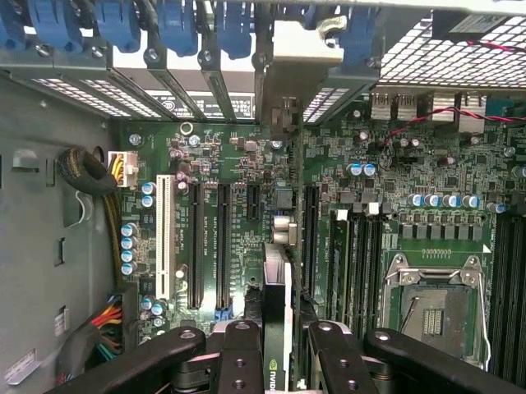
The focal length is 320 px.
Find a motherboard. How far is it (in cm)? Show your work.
Pixel: (391, 225)
Edges: (123, 215), (500, 245)
Size in the image = √((500 − 123)² + (245 − 215)²) = 378 px
True size ≈ 27.6 cm
Distance from the camera = focal length × true size ÷ size in the image = 320 × 27.6 ÷ 378 = 23.4 cm
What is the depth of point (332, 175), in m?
0.232
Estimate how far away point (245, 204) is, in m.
0.232
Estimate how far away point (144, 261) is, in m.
0.231
